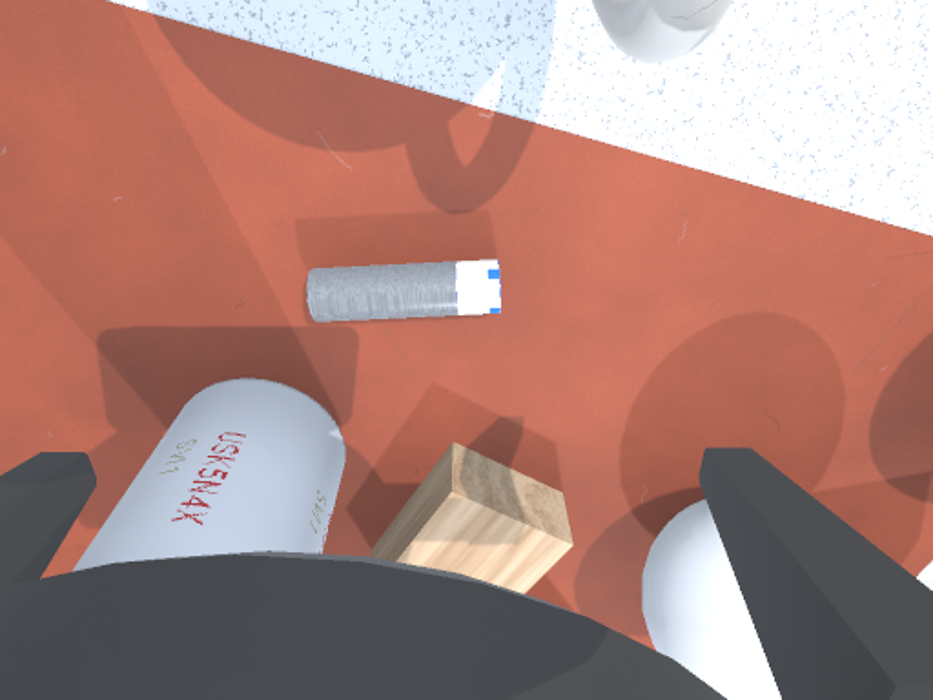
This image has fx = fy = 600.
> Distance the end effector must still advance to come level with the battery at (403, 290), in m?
0.061
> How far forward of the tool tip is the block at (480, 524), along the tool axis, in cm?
5.5
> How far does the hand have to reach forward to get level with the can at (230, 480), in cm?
3.0
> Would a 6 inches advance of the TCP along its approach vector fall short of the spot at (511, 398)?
No.
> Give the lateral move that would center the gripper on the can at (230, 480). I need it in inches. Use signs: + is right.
-1.7
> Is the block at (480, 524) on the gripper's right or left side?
right
